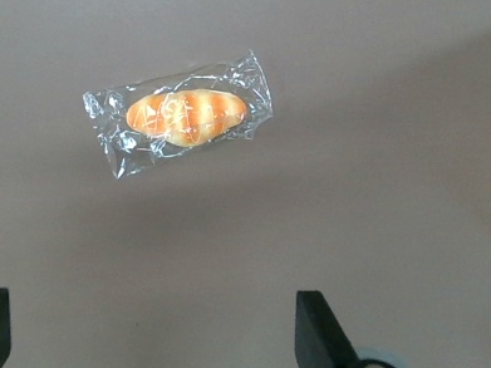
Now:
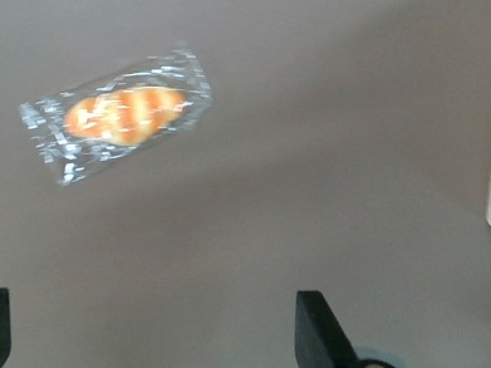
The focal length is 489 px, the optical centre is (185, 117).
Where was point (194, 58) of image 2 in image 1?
[261, 67]
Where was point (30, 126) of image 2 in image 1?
[92, 115]
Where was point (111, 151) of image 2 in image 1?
[167, 149]
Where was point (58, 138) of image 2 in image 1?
[117, 131]
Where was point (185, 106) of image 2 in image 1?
[246, 114]
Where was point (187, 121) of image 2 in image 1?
[246, 129]
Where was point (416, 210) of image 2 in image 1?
[454, 242]
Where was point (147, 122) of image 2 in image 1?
[209, 126]
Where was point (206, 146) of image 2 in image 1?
[260, 156]
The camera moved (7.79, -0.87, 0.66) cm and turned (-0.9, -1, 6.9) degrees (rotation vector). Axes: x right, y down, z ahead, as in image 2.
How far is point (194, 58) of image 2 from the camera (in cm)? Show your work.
Match in image 1: (261, 67)
Lens distortion: small
Without the rotation = (261, 67) rotated by (0.9, 1, -6.9) degrees = (263, 50)
Shift in x = 263 - 194 = 69 px
Pixels from centre = 263 - 185 = 78 px
Depth = (focal length * move right - pixels from centre * move ahead) / shift = (489 * 7.79 - 78 * 0.66) / 69 = (3809.31 - 51.48) / 69 = 3757.83 / 69 = 54.5 cm
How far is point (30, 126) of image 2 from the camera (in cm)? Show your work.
Match in image 1: (92, 115)
Lens distortion: small
Without the rotation = (92, 115) rotated by (0.9, 1, -6.9) degrees = (101, 118)
Shift in x = 101 - 30 = 71 px
Pixels from centre = 101 - 185 = -84 px
Depth = (focal length * move right - pixels from centre * move ahead) / shift = (489 * 7.79 - (-84) * 0.66) / 71 = (3809.31 - (-55.44)) / 71 = 3864.75 / 71 = 54.4 cm
